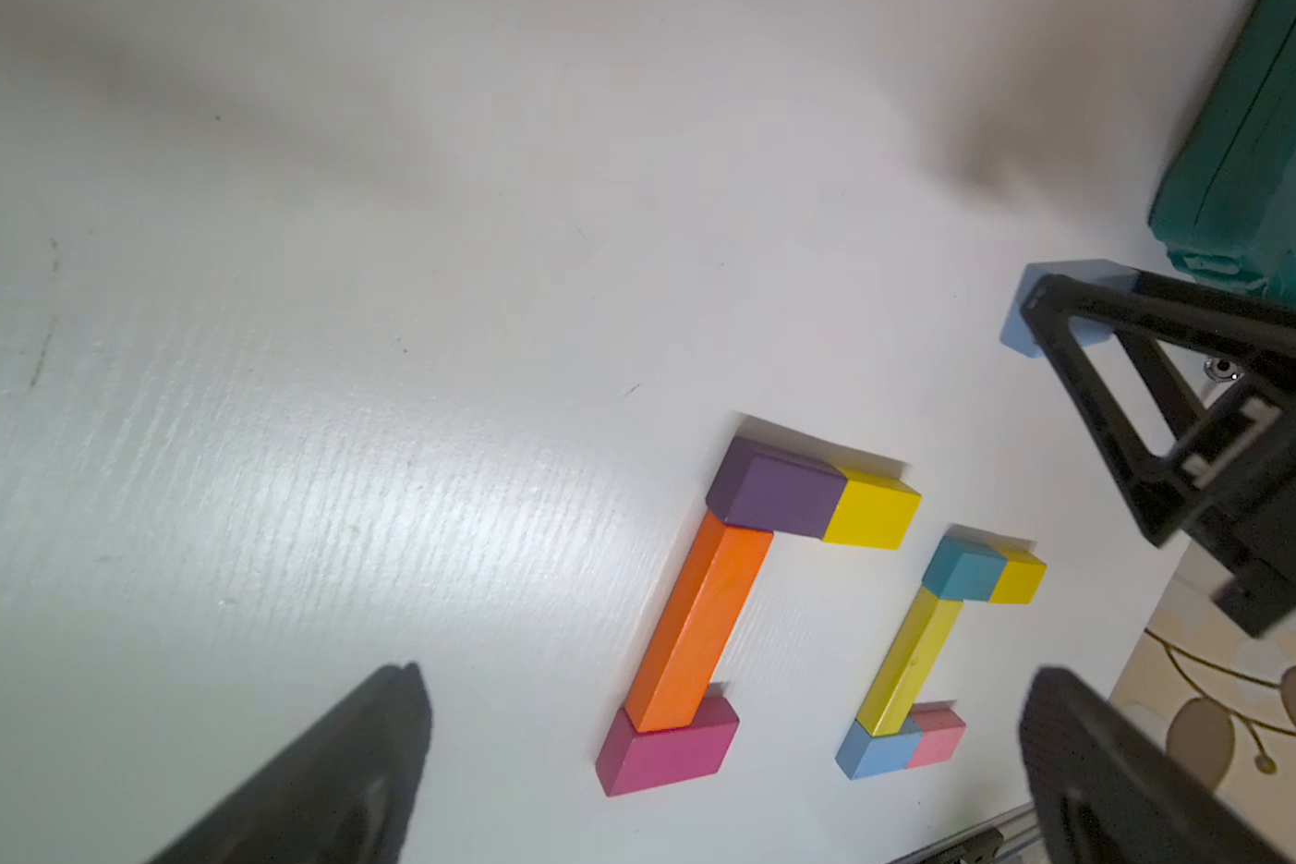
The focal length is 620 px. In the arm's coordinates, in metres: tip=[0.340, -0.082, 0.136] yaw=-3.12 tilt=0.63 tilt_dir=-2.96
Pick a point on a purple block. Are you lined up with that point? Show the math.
Purple block: pixel (773, 492)
Going straight down, the gripper lands at: (494, 402)
Gap right in the picture ≈ 0.096 m
Gap up in the picture ≈ -0.058 m
Picture right, in the arm's axes = (cos(yaw), sin(yaw)) = (cos(-3.12), sin(-3.12)) = (-1.000, -0.022)
Picture up, in the arm's axes = (-sin(yaw), cos(yaw)) = (0.022, -1.000)
Move = gap right * picture right + gap up * picture up = 0.096 * (-1.000, -0.022) + (-0.058) * (0.022, -1.000) = (-0.097, 0.056) m
Goal = tip + move = (0.340, -0.082) + (-0.097, 0.056) = (0.243, -0.026) m
Length of the move = sqrt((-0.097)^2 + 0.056^2) = 0.112 m
Lined up (within 0.02 m)? 0.112 >= 0.02, so no
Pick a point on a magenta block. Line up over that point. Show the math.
Magenta block: pixel (645, 760)
Going straight down, the gripper lands at: (494, 402)
Gap right in the picture ≈ 0.036 m
Gap up in the picture ≈ -0.161 m
Picture right, in the arm's axes = (cos(yaw), sin(yaw)) = (cos(-3.12), sin(-3.12)) = (-1.000, -0.022)
Picture up, in the arm's axes = (-sin(yaw), cos(yaw)) = (0.022, -1.000)
Move = gap right * picture right + gap up * picture up = 0.036 * (-1.000, -0.022) + (-0.161) * (0.022, -1.000) = (-0.040, 0.160) m
Goal = tip + move = (0.340, -0.082) + (-0.040, 0.160) = (0.300, 0.078) m
Length of the move = sqrt((-0.040)^2 + 0.160^2) = 0.165 m
Lined up to begin with (within 0.02 m)? 0.165 >= 0.02, so no
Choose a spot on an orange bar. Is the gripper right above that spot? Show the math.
Orange bar: pixel (712, 588)
Going straight down, the gripper lands at: (494, 402)
Gap right in the picture ≈ 0.069 m
Gap up in the picture ≈ -0.092 m
Picture right, in the arm's axes = (cos(yaw), sin(yaw)) = (cos(-3.12), sin(-3.12)) = (-1.000, -0.022)
Picture up, in the arm's axes = (-sin(yaw), cos(yaw)) = (0.022, -1.000)
Move = gap right * picture right + gap up * picture up = 0.069 * (-1.000, -0.022) + (-0.092) * (0.022, -1.000) = (-0.071, 0.090) m
Goal = tip + move = (0.340, -0.082) + (-0.071, 0.090) = (0.269, 0.008) m
Length of the move = sqrt((-0.071)^2 + 0.090^2) = 0.115 m
Lined up (within 0.02 m)? 0.115 >= 0.02, so no
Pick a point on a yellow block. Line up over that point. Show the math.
Yellow block: pixel (927, 622)
Going straight down, the gripper lands at: (494, 402)
Gap right in the picture ≈ 0.215 m
Gap up in the picture ≈ -0.188 m
Picture right, in the arm's axes = (cos(yaw), sin(yaw)) = (cos(-3.12), sin(-3.12)) = (-1.000, -0.022)
Picture up, in the arm's axes = (-sin(yaw), cos(yaw)) = (0.022, -1.000)
Move = gap right * picture right + gap up * picture up = 0.215 * (-1.000, -0.022) + (-0.188) * (0.022, -1.000) = (-0.219, 0.183) m
Goal = tip + move = (0.340, -0.082) + (-0.219, 0.183) = (0.121, 0.101) m
Length of the move = sqrt((-0.219)^2 + 0.183^2) = 0.285 m
Lined up to begin with (within 0.02 m)? 0.285 >= 0.02, so no
